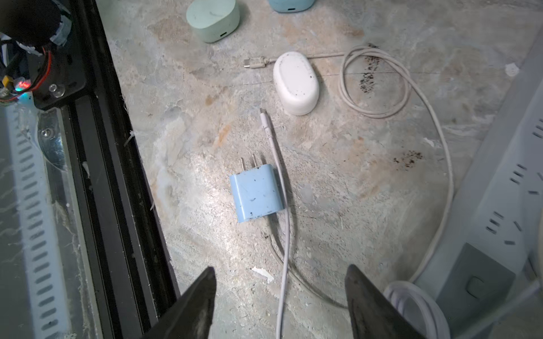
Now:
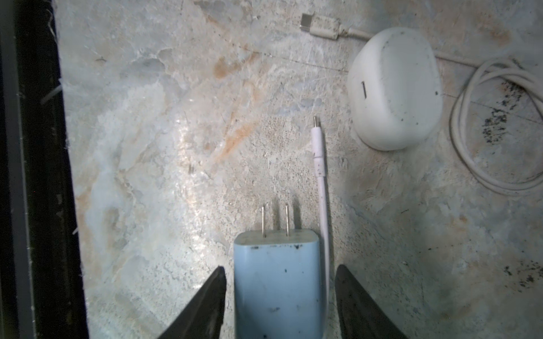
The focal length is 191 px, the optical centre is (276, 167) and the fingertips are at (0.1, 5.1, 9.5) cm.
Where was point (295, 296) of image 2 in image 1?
[262, 191]
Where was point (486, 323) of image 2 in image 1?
[389, 194]
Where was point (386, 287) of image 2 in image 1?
[323, 188]
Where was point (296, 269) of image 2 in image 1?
[260, 178]
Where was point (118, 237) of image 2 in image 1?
[174, 200]
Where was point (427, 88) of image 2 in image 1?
[305, 75]
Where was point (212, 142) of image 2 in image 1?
[212, 138]
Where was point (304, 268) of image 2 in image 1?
[263, 176]
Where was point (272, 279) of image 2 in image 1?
[249, 186]
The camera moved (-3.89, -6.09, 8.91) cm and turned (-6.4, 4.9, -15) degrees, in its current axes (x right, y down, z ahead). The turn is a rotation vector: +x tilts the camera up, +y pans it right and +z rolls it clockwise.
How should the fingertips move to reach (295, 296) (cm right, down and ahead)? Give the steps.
Match in image 1: (262, 191)
Lens distortion: small
Corrected for the turn = (262, 191) rotated by (6.4, -4.9, 15) degrees = (243, 163)
Parallax in y = 163 - 296 = -133 px
Pixels from centre = 163 - 167 = -4 px
Depth = (focal length × move down - pixels from centre × move ahead) / parallax = (191 × (-6.09) - (-4) × 8.91) / (-133) = (-1163.19 - (-35.64)) / (-133) = -1127.55 / (-133) = 8.5 cm
Right of the camera ≈ 0.8 cm
Down from the camera ≈ 5.4 cm
From the fingertips = (right, down, depth) - fingertips = (0.8, 5.4, 8.5) - (0.1, 5.1, 9.5) = (0.7, 0.3, -1.0) cm
Would the fingertips close on that exact spot? yes
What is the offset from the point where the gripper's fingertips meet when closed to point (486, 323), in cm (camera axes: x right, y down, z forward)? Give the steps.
Match in image 1: (389, 194)
Lens distortion: small
Corrected for the turn = (389, 194) rotated by (6.4, -4.9, 15) degrees = (359, 197)
Parallax in x = 359 - 486 = -127 px
Pixels from centre = 359 - 276 = 83 px
Depth = (focal length × move right - pixels from centre × move ahead) / parallax = (191 × (-3.89) - 83 × 8.91) / (-127) = (-742.99 - 739.53) / (-127) = -1482.52 / (-127) = 11.7 cm
Right of the camera ≈ 12.9 cm
Down from the camera ≈ 9.0 cm
From the fingertips = (right, down, depth) - fingertips = (12.9, 9.0, 11.7) - (0.1, 5.1, 9.5) = (12.8, 3.9, 2.2) cm
Would the fingertips close on that exact spot? no
